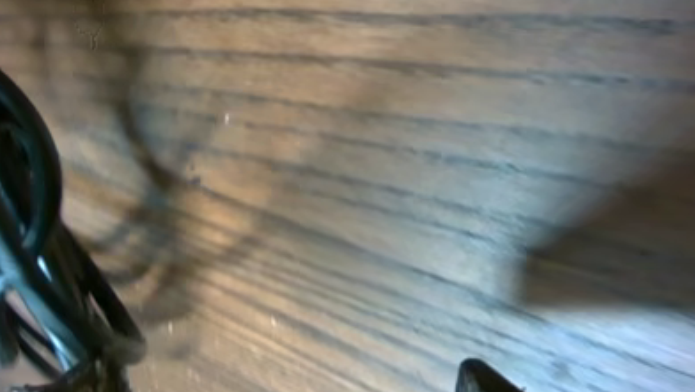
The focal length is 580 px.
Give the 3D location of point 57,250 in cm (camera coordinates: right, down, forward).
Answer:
(-6.2, 1.2, 11.8)

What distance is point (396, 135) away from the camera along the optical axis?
0.099 m

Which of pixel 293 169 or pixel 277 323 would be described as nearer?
pixel 293 169

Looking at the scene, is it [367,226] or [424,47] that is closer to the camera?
[424,47]

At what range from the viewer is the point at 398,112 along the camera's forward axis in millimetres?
96

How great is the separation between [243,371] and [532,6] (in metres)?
0.129

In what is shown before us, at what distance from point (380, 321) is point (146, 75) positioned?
0.074m

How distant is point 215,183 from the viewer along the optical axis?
0.130m

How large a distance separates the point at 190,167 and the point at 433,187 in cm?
6.0

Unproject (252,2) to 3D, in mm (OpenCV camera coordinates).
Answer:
(-17, -34, 99)

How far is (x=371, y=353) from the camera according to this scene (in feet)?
0.434

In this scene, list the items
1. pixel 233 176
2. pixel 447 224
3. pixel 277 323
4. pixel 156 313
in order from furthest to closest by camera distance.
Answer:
pixel 156 313
pixel 277 323
pixel 233 176
pixel 447 224

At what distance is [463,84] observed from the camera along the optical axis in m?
0.088

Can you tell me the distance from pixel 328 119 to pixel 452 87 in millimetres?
25

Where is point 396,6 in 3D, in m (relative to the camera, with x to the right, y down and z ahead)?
(0.007, -0.029, 0.087)

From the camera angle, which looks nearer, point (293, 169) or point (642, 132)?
point (642, 132)

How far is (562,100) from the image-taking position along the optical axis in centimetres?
8.3

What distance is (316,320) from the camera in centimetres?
13.7

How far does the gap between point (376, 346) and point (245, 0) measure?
0.078m

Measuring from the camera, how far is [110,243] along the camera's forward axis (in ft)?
0.557

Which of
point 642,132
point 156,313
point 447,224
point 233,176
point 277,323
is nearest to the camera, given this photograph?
point 642,132

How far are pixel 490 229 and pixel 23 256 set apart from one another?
0.091m

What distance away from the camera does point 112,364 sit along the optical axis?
0.085 metres
